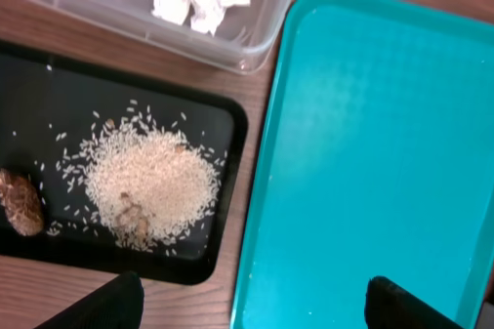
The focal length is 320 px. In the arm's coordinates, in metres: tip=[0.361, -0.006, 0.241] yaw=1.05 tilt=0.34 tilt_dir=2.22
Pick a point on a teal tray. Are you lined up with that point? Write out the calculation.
Teal tray: pixel (409, 88)
Where the gripper would land: (223, 175)
Gap right in the image ≈ 0.204 m
Gap up in the image ≈ 0.095 m
Image right, in the arm's axes = (cos(yaw), sin(yaw)) = (cos(1.05), sin(1.05)) = (0.498, 0.867)
Image up, in the arm's axes = (-sin(yaw), cos(yaw)) = (-0.867, 0.498)
Move = gap right × image right + gap up × image up = 0.204 × (0.498, 0.867) + 0.095 × (-0.867, 0.498) = (0.019, 0.224) m
Target = tip + move = (0.361, -0.006) + (0.019, 0.224) = (0.380, 0.218) m
Length of the move = √(0.019² + 0.224²) = 0.225 m
Lined up (within 0.02 m)? 0.225 ≥ 0.02, so no
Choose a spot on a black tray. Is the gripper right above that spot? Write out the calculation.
Black tray: pixel (11, 96)
Where the gripper would land: (223, 175)
Gap right in the image ≈ -0.201 m
Gap up in the image ≈ 0.076 m
Image right, in the arm's axes = (cos(yaw), sin(yaw)) = (cos(1.05), sin(1.05)) = (0.498, 0.867)
Image up, in the arm's axes = (-sin(yaw), cos(yaw)) = (-0.867, 0.498)
Move = gap right × image right + gap up × image up = -0.201 × (0.498, 0.867) + 0.076 × (-0.867, 0.498) = (-0.166, -0.136) m
Target = tip + move = (0.361, -0.006) + (-0.166, -0.136) = (0.195, -0.142) m
Length of the move = √((-0.166)² + (-0.136)²) = 0.215 m
Lined up (within 0.02 m)? 0.215 ≥ 0.02, so no
